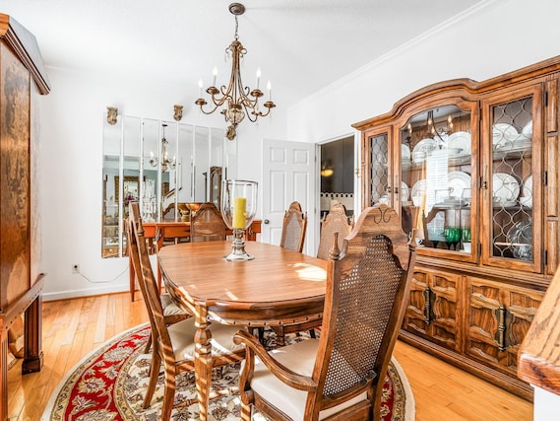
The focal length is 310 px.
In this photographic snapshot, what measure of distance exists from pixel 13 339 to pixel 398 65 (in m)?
4.06

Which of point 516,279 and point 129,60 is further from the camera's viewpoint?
point 129,60

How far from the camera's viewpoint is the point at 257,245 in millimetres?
2723

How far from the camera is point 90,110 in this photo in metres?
3.61

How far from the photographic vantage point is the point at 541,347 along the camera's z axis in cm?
34

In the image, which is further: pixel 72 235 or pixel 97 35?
pixel 72 235

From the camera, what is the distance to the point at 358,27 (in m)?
2.70

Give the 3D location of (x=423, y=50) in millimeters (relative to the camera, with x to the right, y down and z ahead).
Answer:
(1327, -1476, 2897)

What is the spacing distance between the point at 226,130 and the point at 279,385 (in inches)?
153

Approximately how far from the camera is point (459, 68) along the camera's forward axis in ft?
8.62

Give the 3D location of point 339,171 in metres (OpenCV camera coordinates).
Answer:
(1.10, -0.74, 5.81)

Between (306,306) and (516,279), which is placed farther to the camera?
(516,279)

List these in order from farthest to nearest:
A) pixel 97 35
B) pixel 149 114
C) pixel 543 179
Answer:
1. pixel 149 114
2. pixel 97 35
3. pixel 543 179

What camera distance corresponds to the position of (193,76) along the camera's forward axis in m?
3.69

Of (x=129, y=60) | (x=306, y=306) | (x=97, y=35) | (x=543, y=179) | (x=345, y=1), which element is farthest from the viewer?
(x=129, y=60)

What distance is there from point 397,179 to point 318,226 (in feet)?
6.64

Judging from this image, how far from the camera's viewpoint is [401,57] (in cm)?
311

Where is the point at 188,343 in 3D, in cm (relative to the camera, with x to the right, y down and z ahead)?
(-44, 64, 147)

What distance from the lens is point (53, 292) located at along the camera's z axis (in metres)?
3.45

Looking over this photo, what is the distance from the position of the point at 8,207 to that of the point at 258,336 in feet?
5.41

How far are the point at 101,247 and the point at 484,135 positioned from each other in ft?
13.1

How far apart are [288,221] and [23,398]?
210cm

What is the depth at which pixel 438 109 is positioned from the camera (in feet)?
7.73
